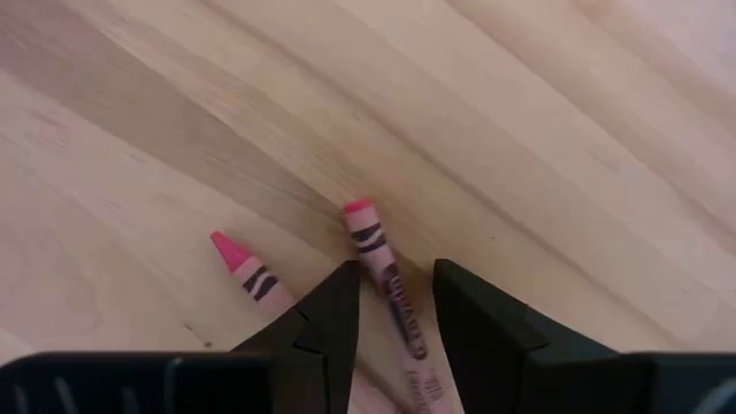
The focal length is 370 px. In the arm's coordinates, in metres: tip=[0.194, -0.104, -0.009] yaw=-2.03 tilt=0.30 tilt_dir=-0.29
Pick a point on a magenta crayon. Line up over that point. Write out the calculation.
Magenta crayon: at (361, 214)
Going straight down, the gripper lands at: (401, 272)
Error right in the image ~ -0.012 m
Error up in the image ~ 0.017 m
Image right, in the arm's axes = (cos(yaw), sin(yaw)) = (cos(-2.03), sin(-2.03)) = (-0.443, -0.896)
Image up, in the arm's axes = (-sin(yaw), cos(yaw)) = (0.896, -0.443)
Move = error right * image right + error up * image up = -0.012 * (-0.443, -0.896) + 0.017 * (0.896, -0.443) = (0.021, 0.003) m
New position = tip + move = (0.194, -0.104) + (0.021, 0.003) = (0.215, -0.101) m
Length of the move = sqrt(0.021**2 + 0.003**2) = 0.021 m
Lined up before the move (within 0.02 m)? 0.021 >= 0.02, so no
